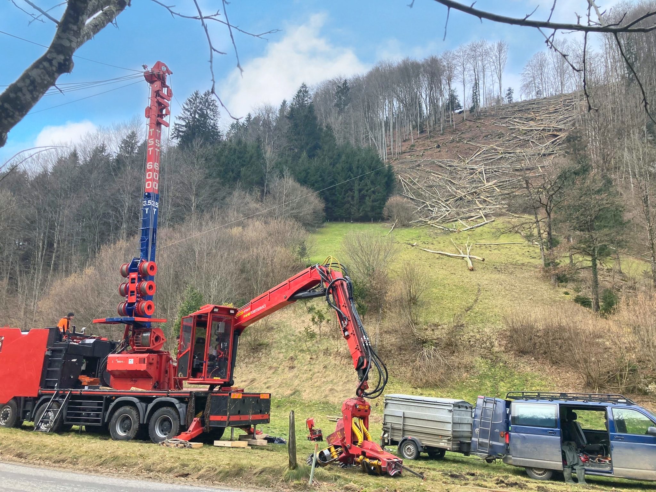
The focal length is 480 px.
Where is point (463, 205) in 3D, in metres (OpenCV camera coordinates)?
(14.53, -4.36, 51.75)

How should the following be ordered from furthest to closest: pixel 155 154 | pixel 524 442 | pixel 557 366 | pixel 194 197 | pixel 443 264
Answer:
pixel 194 197
pixel 443 264
pixel 557 366
pixel 155 154
pixel 524 442

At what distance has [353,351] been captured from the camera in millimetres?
10703

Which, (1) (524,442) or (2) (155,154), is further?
(2) (155,154)

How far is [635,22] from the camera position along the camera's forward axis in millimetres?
2156

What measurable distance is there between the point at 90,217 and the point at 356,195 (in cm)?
2595

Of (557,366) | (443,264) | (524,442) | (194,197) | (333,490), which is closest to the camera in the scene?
(333,490)

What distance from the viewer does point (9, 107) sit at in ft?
7.24

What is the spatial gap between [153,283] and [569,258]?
2599 cm

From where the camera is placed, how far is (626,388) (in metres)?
18.6

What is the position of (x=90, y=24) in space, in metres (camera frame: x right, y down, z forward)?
(-1.32, -1.23, 2.66)

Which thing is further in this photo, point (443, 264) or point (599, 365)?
point (443, 264)

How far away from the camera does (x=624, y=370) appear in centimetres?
1878

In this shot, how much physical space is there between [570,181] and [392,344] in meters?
14.8

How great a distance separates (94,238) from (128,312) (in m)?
29.7

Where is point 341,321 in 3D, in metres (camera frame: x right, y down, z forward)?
(0.32, 1.72, 10.96)

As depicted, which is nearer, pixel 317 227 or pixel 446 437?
pixel 446 437

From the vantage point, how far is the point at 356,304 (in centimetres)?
2647

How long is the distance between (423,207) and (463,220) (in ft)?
17.1

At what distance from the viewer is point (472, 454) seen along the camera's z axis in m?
12.3

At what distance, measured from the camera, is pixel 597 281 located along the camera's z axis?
2648 cm

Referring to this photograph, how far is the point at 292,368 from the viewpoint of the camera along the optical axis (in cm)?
2534

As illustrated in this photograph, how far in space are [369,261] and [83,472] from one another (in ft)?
65.4
